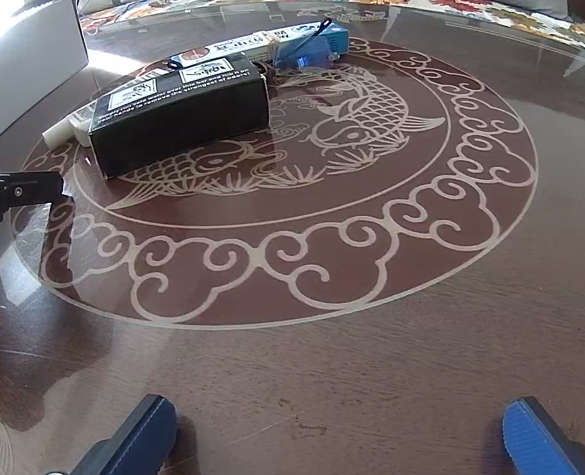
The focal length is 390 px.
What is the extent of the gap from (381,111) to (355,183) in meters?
0.077

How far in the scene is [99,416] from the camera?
11.1 cm

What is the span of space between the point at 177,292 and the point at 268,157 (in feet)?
0.292

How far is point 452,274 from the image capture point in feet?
0.452

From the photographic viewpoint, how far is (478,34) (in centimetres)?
36.6

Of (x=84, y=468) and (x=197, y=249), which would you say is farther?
(x=197, y=249)

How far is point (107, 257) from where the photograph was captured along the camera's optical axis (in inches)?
6.38

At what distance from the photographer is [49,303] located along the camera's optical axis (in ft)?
0.484

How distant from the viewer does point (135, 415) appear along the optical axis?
0.302 feet

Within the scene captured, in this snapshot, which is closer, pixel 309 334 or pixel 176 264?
pixel 309 334

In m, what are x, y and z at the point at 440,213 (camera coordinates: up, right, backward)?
(0.012, 0.064, -0.162)

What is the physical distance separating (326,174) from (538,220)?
0.104m

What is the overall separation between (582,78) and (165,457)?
0.451 metres

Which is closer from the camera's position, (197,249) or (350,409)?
(350,409)

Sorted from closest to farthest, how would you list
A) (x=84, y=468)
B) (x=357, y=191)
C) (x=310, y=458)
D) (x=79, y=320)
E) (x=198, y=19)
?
(x=84, y=468) → (x=310, y=458) → (x=79, y=320) → (x=357, y=191) → (x=198, y=19)

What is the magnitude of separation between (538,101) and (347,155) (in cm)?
18.0

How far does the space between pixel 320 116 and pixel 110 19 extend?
3.832ft

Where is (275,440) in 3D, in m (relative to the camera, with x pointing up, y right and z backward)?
(-0.059, -0.006, -0.103)

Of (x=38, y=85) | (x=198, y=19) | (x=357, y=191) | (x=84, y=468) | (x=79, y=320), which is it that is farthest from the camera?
(x=198, y=19)

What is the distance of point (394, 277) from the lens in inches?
5.49

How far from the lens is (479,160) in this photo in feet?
0.617

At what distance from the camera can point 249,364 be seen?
4.75 inches

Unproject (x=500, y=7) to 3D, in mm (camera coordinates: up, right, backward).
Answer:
(662, 539, -822)
